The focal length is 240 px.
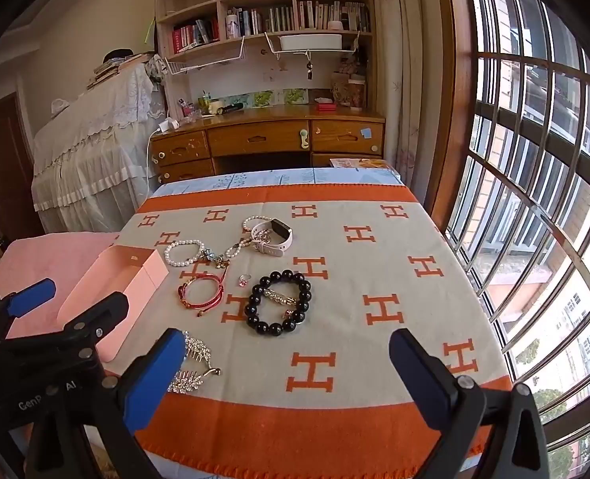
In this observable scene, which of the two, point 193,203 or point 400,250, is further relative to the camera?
point 193,203

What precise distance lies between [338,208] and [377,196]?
3.95 inches

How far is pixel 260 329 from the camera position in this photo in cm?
25.5

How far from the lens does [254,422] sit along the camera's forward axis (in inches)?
6.93

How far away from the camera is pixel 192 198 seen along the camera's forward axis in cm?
53.6

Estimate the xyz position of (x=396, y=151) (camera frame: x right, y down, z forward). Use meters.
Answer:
(0.473, -0.420, 1.013)

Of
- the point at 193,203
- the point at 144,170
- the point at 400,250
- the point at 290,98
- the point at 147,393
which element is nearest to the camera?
the point at 147,393

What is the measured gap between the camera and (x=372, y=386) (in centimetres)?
19.8

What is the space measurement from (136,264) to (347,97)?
132.3 centimetres

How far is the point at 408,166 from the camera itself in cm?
101.6

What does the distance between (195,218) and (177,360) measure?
1.363 feet

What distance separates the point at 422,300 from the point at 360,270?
0.314 ft

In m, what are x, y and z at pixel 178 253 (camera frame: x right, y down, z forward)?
(-0.198, 0.021, 0.380)

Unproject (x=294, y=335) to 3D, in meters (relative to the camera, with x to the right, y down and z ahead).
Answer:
(0.000, 0.106, 0.253)

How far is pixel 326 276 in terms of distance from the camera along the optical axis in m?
0.322

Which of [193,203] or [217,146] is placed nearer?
[193,203]

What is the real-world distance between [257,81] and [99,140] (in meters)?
1.057

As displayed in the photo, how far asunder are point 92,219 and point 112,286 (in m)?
1.418

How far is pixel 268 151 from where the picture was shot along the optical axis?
3.594ft

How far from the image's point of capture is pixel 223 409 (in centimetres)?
18.6

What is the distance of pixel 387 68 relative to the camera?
792 millimetres

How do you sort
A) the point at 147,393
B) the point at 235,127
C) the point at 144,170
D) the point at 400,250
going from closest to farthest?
the point at 147,393 → the point at 400,250 → the point at 235,127 → the point at 144,170

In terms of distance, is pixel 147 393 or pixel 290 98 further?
pixel 290 98
